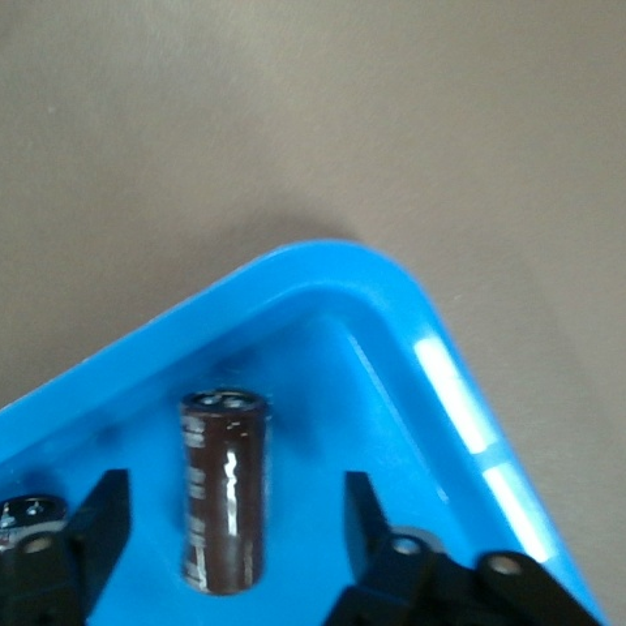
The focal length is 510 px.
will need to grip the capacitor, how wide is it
25 millimetres.

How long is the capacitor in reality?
66 millimetres.

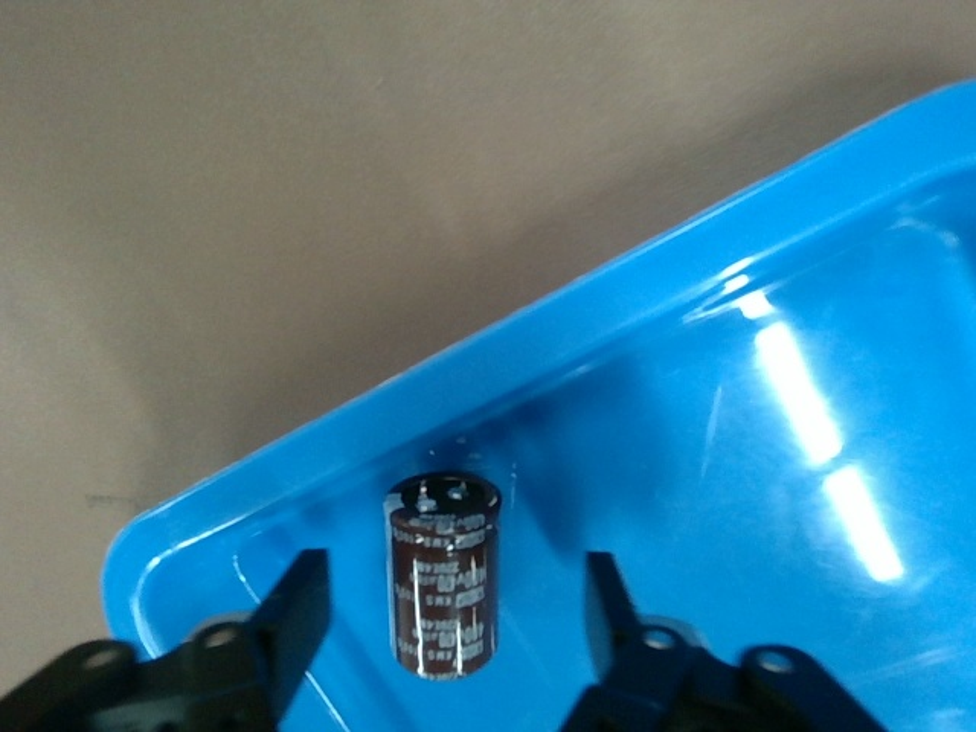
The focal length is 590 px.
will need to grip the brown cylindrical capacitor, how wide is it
25 millimetres.

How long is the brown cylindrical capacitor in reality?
49 millimetres.

